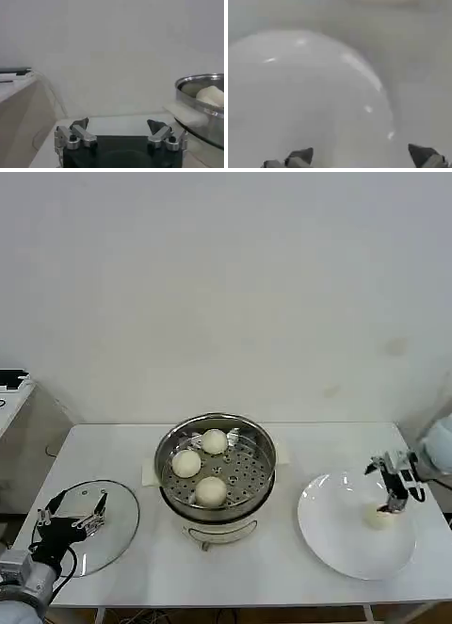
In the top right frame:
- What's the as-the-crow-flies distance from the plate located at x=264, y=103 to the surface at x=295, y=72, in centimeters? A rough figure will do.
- 6 centimeters.
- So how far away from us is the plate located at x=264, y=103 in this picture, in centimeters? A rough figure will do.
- 36 centimeters.
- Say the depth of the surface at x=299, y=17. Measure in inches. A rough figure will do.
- 15 inches.
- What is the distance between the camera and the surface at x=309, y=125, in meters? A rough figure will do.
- 0.37 meters.
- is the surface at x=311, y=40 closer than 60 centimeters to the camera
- Yes.
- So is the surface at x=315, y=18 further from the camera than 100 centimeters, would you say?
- No.
